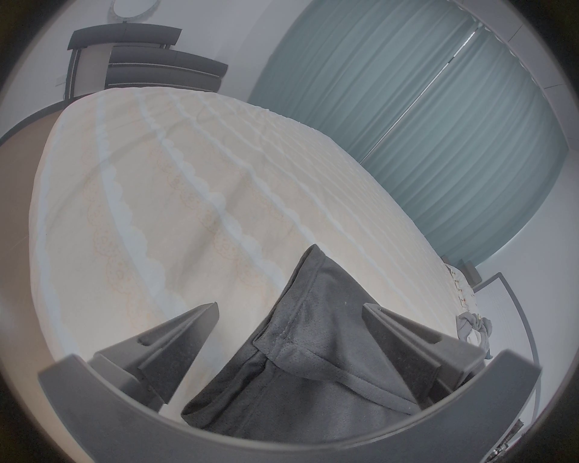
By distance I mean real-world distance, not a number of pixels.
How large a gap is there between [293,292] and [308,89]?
1.905m

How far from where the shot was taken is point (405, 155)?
1114mm

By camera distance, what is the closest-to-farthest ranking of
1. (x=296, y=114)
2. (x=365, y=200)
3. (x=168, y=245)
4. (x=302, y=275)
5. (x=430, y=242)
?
(x=168, y=245)
(x=302, y=275)
(x=365, y=200)
(x=430, y=242)
(x=296, y=114)

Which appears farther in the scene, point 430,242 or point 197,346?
point 430,242

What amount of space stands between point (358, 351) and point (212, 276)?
135 millimetres

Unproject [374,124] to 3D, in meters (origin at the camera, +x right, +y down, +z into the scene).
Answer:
(0.779, -0.972, 1.141)

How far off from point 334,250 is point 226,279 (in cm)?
14.2

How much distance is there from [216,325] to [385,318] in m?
0.099

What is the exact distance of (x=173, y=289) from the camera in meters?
0.082

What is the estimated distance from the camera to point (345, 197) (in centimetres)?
35.1

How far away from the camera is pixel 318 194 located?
273 millimetres

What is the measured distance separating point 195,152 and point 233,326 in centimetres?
19.8

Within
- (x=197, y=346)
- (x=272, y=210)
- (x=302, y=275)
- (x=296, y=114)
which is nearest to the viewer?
(x=197, y=346)

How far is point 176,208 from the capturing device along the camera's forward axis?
0.376 feet

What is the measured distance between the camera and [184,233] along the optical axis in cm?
10.7

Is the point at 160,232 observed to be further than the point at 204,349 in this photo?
Yes

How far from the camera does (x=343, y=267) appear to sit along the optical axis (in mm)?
190

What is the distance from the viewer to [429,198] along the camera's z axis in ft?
3.689

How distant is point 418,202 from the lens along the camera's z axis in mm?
1196

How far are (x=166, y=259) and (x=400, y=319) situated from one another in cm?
14.3

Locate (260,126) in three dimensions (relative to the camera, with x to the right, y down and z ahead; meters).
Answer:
(-0.076, -0.281, 0.367)

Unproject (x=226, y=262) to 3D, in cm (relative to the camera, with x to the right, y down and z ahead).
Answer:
(-4.9, 2.5, 11.6)

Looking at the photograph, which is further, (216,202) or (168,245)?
(216,202)
